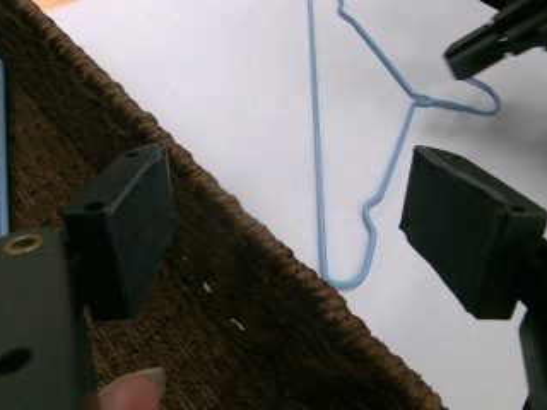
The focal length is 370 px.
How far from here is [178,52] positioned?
0.349 m

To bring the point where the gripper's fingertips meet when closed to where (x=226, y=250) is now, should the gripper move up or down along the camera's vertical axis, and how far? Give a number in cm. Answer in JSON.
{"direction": "down", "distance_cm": 2.3}

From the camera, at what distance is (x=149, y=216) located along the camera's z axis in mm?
94

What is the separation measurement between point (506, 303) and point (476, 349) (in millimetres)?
192

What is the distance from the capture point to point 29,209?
23.9 centimetres

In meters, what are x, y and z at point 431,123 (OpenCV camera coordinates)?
(0.150, -0.077, 0.354)

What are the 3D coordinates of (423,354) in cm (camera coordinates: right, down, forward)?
(9.5, 9.5, 23.5)

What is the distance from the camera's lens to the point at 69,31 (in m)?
0.339

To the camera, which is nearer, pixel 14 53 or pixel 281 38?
pixel 14 53

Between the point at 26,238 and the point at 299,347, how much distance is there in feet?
0.359

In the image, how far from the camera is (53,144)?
268mm

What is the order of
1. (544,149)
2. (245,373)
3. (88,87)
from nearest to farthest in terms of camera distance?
(88,87) < (245,373) < (544,149)

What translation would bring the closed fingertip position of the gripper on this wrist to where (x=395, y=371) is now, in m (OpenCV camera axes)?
(0.033, 0.053, 0.001)

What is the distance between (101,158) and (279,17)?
27.2cm

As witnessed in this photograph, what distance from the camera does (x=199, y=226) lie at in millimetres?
160

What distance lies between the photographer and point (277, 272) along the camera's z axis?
125 millimetres

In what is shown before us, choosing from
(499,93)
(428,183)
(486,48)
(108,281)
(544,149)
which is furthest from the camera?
(499,93)

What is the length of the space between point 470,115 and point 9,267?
15.87 inches

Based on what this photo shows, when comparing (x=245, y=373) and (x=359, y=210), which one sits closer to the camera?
(x=245, y=373)

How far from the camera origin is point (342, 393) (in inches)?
5.66

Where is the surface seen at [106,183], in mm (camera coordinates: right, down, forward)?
(-38, -5, 84)

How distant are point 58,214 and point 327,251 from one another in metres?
0.183

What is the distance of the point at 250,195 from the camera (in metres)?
0.277

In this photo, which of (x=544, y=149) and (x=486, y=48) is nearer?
(x=486, y=48)

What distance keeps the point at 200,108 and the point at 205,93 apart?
20mm

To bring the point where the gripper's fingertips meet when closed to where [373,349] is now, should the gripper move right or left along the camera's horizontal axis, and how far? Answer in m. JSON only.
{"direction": "right", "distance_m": 0.027}

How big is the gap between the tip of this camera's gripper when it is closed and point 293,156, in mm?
200
